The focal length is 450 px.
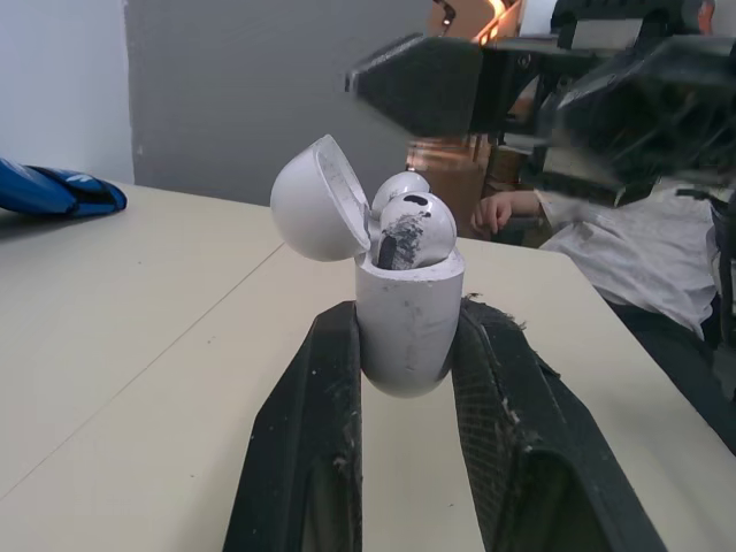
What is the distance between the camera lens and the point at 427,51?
4.54 inches

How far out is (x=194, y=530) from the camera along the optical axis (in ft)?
0.64

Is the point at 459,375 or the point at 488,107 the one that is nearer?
the point at 459,375

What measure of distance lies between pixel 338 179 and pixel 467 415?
47mm

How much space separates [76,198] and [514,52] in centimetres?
53.8

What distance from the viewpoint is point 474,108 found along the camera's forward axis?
13.4 cm

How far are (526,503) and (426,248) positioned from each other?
42mm

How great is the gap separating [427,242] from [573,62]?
0.09 metres

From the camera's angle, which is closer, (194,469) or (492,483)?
(492,483)

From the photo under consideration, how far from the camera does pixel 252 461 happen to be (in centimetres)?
6.0

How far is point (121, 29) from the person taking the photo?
719 mm

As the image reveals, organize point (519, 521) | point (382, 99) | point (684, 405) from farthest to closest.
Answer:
point (684, 405) → point (382, 99) → point (519, 521)

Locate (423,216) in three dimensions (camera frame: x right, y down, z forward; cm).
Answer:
(0.9, -1.1, 8.0)

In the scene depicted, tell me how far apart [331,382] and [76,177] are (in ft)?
1.90

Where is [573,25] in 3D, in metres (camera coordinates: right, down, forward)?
(0.060, -0.075, 0.134)

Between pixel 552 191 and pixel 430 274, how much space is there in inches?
3.43

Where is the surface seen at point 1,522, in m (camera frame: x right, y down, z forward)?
(-0.155, 0.103, 0.188)

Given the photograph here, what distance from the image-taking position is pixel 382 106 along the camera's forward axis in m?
0.11

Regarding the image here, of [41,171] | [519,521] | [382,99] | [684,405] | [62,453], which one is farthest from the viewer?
[41,171]

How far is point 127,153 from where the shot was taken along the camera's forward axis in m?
0.78

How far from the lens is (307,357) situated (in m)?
0.07

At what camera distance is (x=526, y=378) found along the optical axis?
0.07 meters

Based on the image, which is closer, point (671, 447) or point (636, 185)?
point (636, 185)
